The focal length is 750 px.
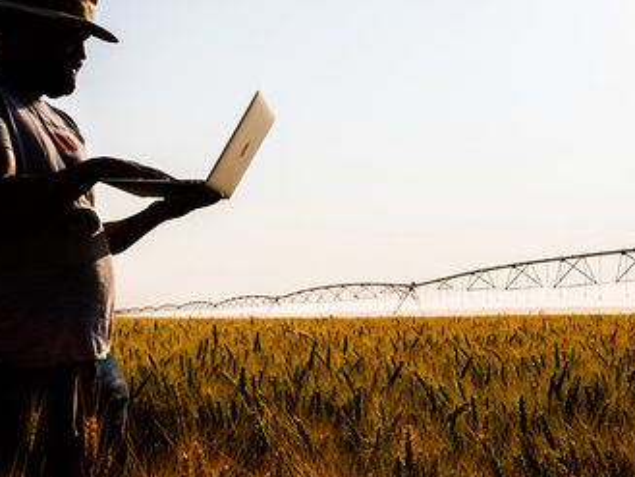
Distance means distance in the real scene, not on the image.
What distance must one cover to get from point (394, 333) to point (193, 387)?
4.33m

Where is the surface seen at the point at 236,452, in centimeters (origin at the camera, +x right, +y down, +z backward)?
(-26, 72, -263)

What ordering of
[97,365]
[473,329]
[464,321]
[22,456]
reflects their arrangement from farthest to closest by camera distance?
[464,321]
[473,329]
[97,365]
[22,456]

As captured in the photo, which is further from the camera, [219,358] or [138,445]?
[219,358]

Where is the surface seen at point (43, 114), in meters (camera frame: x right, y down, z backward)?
(-0.98, -0.45, -2.90)

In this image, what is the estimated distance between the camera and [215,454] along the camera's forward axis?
2.60 metres

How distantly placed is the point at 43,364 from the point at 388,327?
7.27 m

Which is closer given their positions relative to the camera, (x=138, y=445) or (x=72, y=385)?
(x=72, y=385)

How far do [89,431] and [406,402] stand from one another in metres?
1.48

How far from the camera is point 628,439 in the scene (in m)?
2.18

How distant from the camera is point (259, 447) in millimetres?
2673

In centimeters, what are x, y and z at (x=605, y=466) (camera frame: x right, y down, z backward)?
(78, 62, -197)

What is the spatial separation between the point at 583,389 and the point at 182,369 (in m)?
2.39

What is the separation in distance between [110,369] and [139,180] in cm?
103

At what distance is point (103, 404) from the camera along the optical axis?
2.90m

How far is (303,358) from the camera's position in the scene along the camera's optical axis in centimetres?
489

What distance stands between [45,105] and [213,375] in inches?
68.4

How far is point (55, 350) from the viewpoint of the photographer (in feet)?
8.31

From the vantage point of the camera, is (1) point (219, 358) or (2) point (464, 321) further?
(2) point (464, 321)

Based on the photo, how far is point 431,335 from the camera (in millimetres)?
7271

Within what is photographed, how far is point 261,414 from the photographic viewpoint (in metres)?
2.87

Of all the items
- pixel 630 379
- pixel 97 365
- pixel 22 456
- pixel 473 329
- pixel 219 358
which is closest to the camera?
pixel 22 456

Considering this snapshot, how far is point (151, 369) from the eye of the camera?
14.2ft
